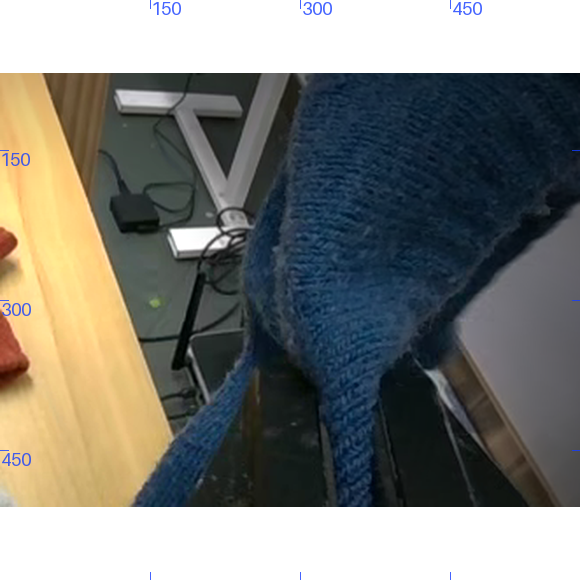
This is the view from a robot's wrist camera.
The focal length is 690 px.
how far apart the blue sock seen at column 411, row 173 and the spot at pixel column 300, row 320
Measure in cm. Roughly 2.2cm in a straight line.
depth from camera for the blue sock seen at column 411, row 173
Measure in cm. I'd estimate 8.2cm.
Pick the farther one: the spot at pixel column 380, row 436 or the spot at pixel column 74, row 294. I'd go with the spot at pixel column 74, row 294.
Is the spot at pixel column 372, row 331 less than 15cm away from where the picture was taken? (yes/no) Yes.
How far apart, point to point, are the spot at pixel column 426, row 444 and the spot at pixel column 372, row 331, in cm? About 1.5cm apart.
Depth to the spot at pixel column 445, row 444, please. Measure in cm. The depth is 7.3cm.
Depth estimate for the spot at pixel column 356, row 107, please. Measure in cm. Roughly 8.4cm from the viewpoint.
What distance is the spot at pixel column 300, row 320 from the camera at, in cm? Roughly 8.0cm from the viewpoint.
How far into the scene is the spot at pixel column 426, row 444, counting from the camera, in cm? It's about 7.2cm away.
